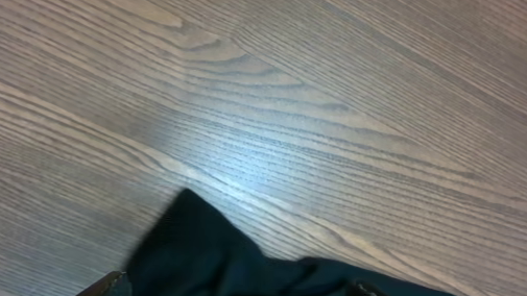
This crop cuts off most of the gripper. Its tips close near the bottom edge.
Distance of the black cloth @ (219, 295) from the gripper fingertips (centimetres)?
24 centimeters

